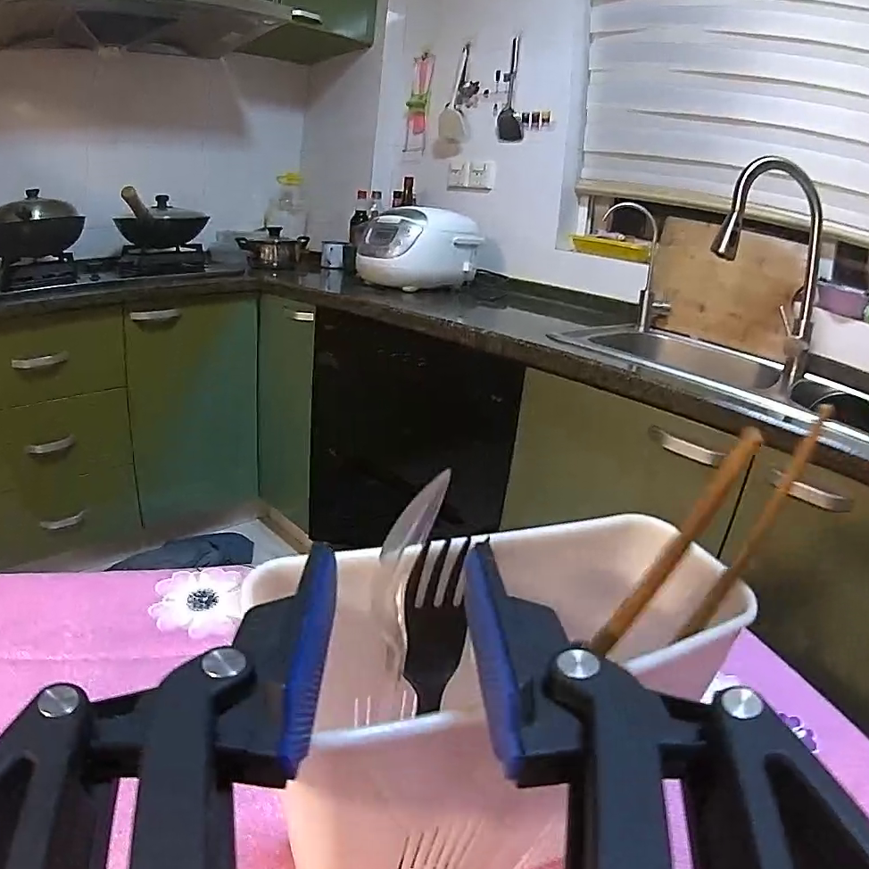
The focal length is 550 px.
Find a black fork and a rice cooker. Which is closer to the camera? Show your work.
Black fork: at (431, 600), depth ≈ 12.5 cm
Rice cooker: at (411, 250), depth ≈ 127.0 cm
Compare the depths: 12.5 < 127.0
Closer: black fork
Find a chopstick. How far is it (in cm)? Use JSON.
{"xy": [724, 583], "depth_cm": 14.3}
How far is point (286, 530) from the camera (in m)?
1.655
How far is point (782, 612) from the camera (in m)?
0.620
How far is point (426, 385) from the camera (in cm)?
108.5
